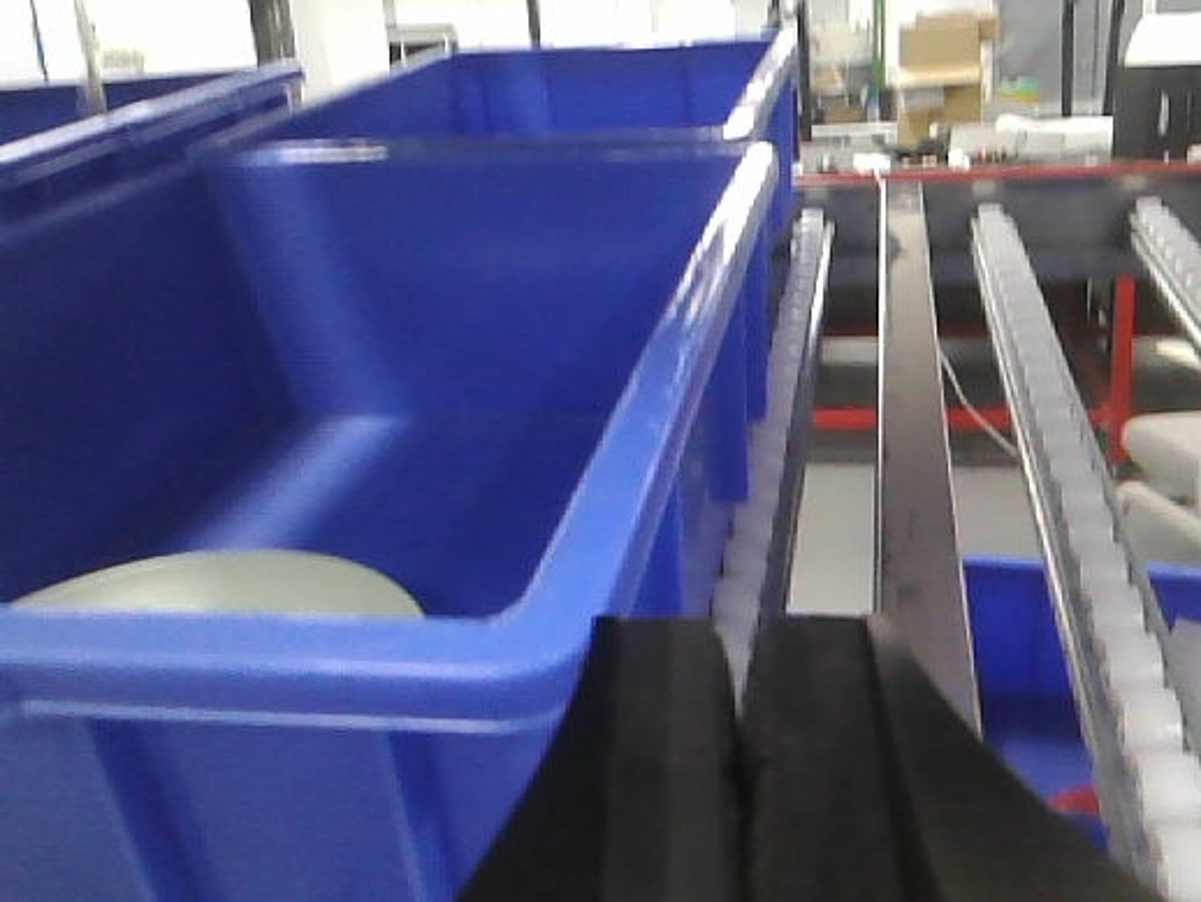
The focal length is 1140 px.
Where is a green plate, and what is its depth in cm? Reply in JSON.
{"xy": [223, 585], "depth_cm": 50.8}
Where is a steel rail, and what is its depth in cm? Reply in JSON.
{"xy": [916, 448], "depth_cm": 62.5}
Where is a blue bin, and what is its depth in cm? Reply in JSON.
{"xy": [351, 664], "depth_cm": 23.2}
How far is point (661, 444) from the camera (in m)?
0.314
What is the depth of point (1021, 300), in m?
0.898
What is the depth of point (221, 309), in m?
0.691
